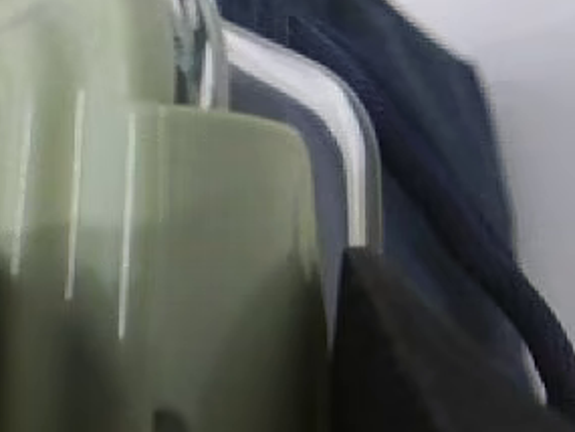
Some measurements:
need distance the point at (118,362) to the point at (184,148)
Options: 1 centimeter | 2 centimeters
2 centimeters
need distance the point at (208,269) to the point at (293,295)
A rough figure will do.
1 centimeter.
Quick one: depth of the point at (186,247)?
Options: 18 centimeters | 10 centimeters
10 centimeters
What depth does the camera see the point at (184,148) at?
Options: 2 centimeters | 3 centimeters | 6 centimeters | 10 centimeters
10 centimeters
